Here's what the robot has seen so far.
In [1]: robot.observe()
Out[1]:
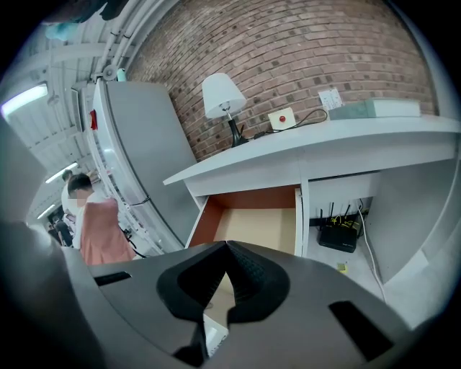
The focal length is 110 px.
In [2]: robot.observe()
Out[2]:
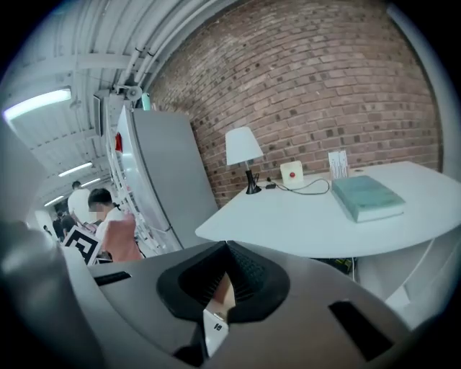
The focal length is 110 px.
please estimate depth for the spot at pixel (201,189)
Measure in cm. 89.8
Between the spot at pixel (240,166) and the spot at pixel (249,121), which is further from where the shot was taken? spot at pixel (240,166)
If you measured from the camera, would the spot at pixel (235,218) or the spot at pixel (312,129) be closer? spot at pixel (235,218)
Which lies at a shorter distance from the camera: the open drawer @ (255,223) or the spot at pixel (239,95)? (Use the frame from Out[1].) open drawer @ (255,223)
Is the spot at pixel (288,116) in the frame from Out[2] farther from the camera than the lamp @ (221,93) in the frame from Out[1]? yes
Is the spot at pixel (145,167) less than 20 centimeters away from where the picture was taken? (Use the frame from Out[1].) no
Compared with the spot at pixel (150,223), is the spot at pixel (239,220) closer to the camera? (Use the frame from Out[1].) yes
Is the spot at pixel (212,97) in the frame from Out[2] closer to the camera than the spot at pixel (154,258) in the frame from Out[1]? no
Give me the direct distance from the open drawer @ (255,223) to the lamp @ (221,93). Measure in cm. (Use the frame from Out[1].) 51.6
